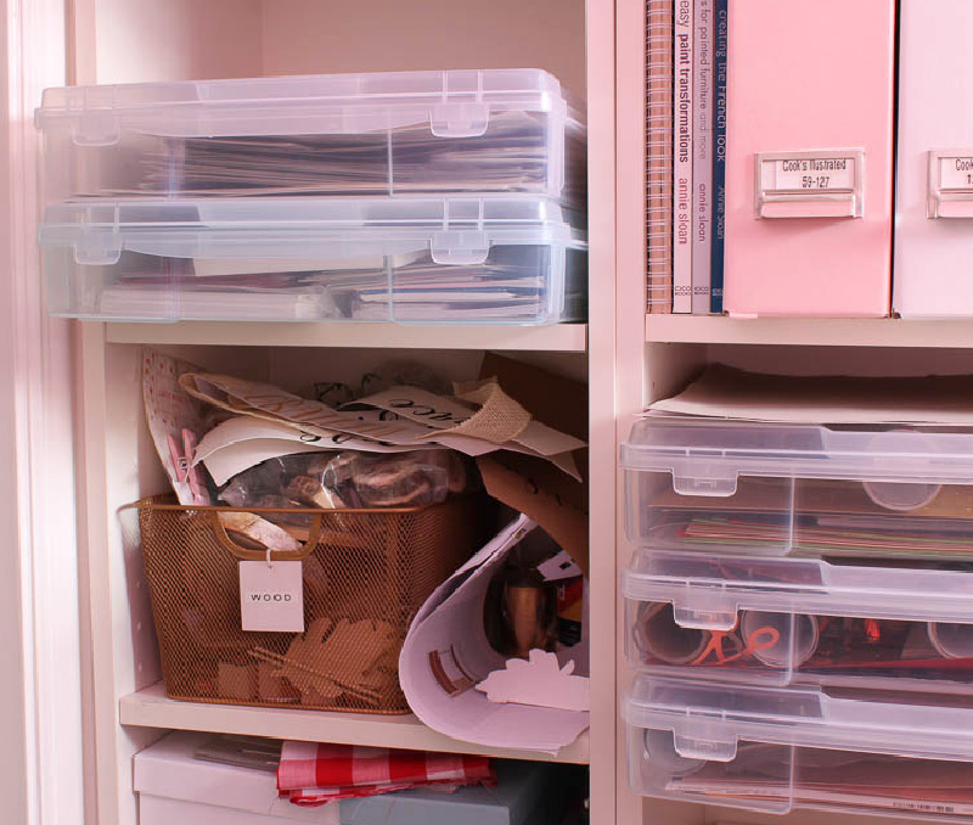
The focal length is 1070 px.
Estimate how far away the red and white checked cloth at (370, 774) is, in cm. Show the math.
Edge pixels: (275, 775), (493, 775)
Real size ≈ 19.1 cm
Apparent size = 493 - 275 = 218 px
Distance = focal length * real size / apparent size = 1070 * 19.1 / 218 = 93.7 cm
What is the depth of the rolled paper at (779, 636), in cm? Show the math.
Edge pixels: (740, 636), (819, 636)
Real size ≈ 5.8 cm
Apparent size = 819 - 740 = 79 px
Distance = focal length * real size / apparent size = 1070 * 5.8 / 79 = 78.6 cm
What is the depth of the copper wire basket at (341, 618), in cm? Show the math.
Edge pixels: (139, 539), (485, 539)
Real size ≈ 30.9 cm
Apparent size = 485 - 139 = 346 px
Distance = focal length * real size / apparent size = 1070 * 30.9 / 346 = 95.6 cm
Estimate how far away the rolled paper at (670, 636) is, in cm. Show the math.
Edge pixels: (633, 634), (710, 634)
Real size ≈ 5.9 cm
Apparent size = 710 - 633 = 77 px
Distance = focal length * real size / apparent size = 1070 * 5.9 / 77 = 82.0 cm
